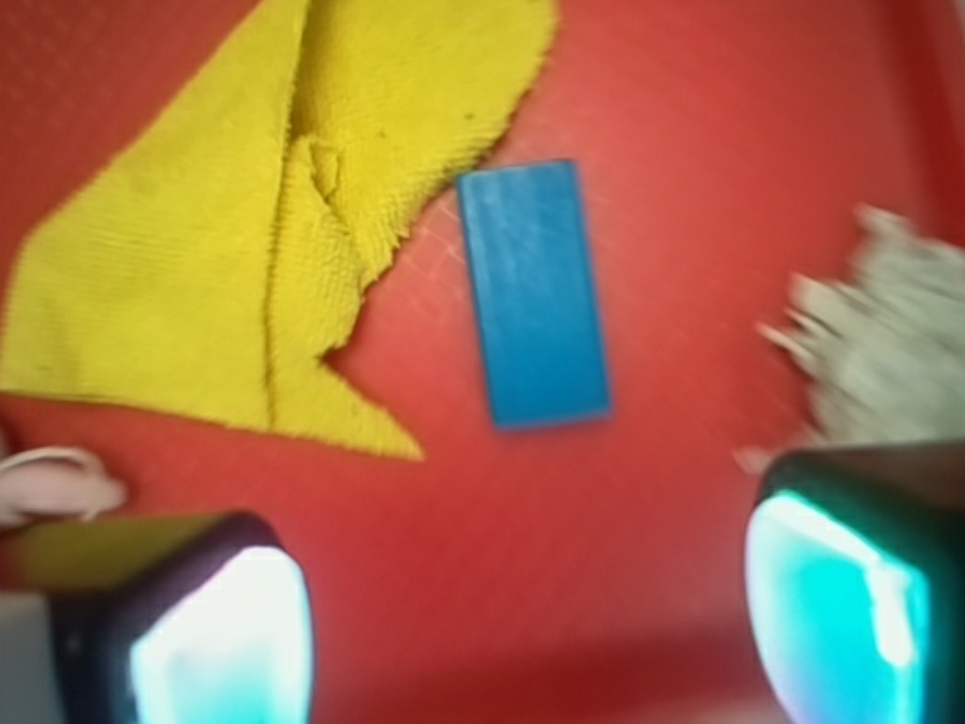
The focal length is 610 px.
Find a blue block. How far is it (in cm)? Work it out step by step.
Pixel: (534, 292)
Edges: (515, 167), (554, 426)
Span in the image = √((554 − 515)² + (426 − 167)²) = 262 px
Physical span ≈ 6.2 cm
Distance = focal length × physical span / span in the image = 610 × 6.2 / 262 = 14.4 cm
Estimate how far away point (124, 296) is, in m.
0.145
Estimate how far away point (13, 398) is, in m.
0.154
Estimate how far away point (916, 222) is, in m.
0.163
